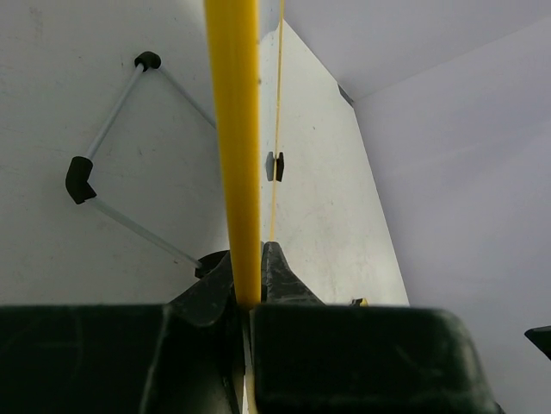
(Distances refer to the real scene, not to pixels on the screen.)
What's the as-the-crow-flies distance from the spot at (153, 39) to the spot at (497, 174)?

856 mm.

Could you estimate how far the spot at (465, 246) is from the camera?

850 mm.

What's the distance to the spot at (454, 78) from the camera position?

886 mm.

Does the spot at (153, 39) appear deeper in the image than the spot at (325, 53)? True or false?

False.

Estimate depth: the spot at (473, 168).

852 mm.

